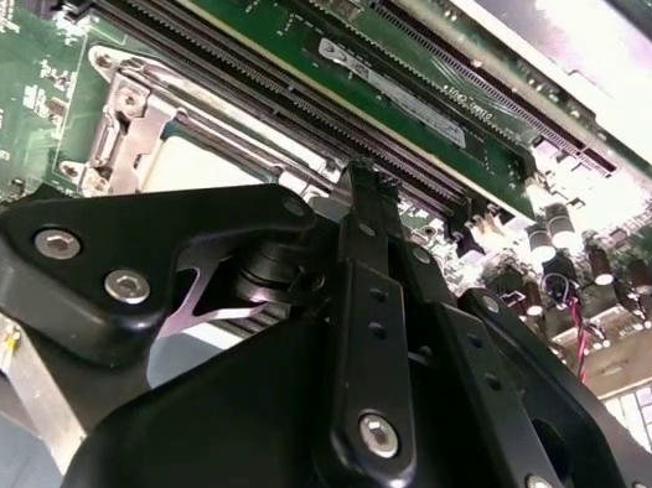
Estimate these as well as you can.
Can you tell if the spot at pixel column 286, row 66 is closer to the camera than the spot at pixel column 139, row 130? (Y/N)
Y
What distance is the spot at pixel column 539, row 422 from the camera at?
94 mm
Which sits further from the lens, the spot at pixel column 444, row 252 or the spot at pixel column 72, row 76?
the spot at pixel column 444, row 252
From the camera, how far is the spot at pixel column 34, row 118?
173 mm
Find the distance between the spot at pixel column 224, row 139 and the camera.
164 mm
